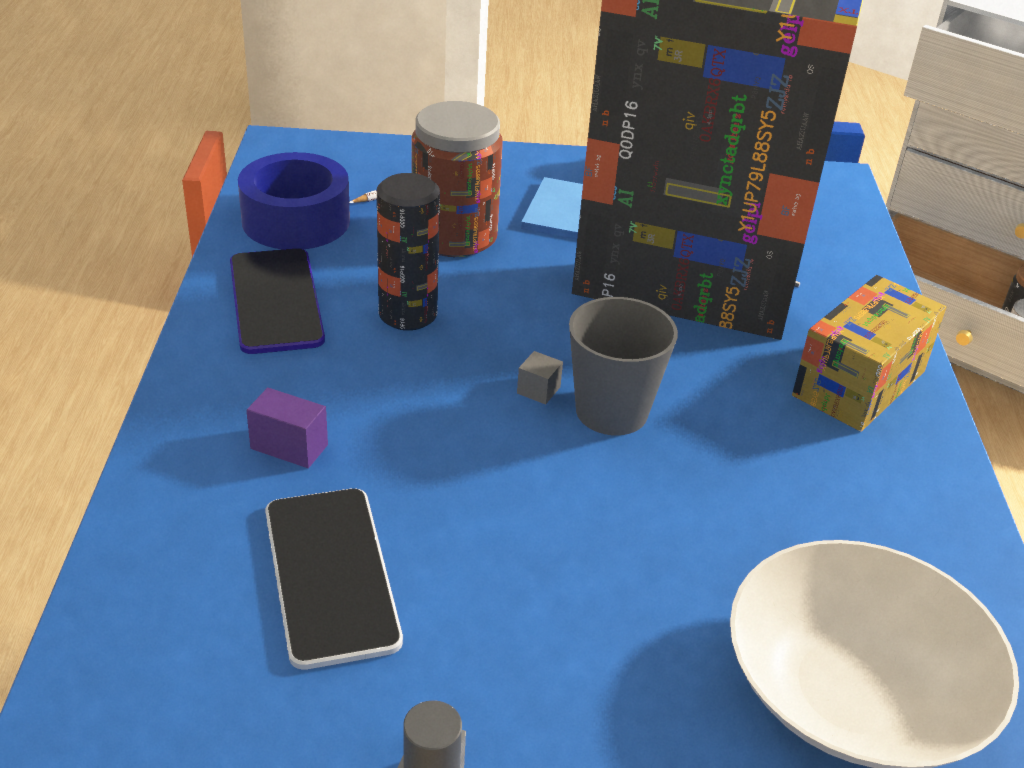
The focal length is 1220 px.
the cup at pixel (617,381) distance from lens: 0.951 meters.
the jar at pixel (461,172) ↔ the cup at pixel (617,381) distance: 0.289 meters.
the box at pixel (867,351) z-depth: 0.985 meters.
